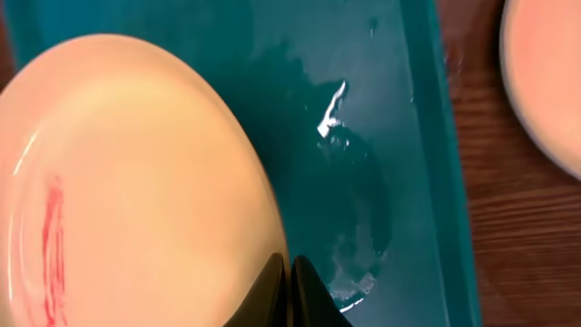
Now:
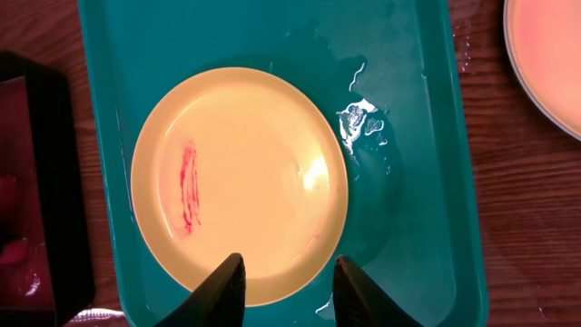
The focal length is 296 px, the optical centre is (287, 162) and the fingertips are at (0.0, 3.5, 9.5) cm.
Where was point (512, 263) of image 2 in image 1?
[508, 303]
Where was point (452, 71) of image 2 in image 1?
[443, 92]
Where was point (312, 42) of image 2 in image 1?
[284, 66]
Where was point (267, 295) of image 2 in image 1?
out of view
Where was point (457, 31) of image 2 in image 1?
[450, 50]
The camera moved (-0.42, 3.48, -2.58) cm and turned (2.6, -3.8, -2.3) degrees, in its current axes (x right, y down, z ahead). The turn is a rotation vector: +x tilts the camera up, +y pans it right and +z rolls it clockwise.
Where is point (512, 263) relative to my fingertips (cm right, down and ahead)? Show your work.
Same point in image 1: (508, 303)
Lens distortion: small
With the camera's turn undone = (508, 303) rotated by (-2.6, 3.8, 2.3) degrees = (540, 338)
Disparity in y = 338 - 263 = 75 px
Pixels from centre = 338 - 162 = 176 px
Depth = (focal length * move down - pixels from centre * move ahead) / disparity = (296 * 3.48 - 176 * (-2.58)) / 75 = (1030.08 - (-454.08)) / 75 = 1484.16 / 75 = 19.8 cm
Right of the camera ~ 15.3 cm
Down from the camera ~ 6.9 cm
Offset = (right, down, depth) - fingertips = (15.3, 6.9, 19.8) - (0.0, 3.5, 9.5) = (15.3, 3.4, 10.3) cm
Between the fingers? no
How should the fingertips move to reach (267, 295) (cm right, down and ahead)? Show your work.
Same point in image 1: out of view, so can't triangulate
Depth by eye ~ 23.7 cm
Right of the camera ~ -1.7 cm
Down from the camera ~ 10.8 cm
Offset = (right, down, depth) - fingertips = (-1.7, 10.8, 23.7) - (0.0, 3.5, 9.5) = (-1.7, 7.3, 14.2) cm
Between the fingers? no
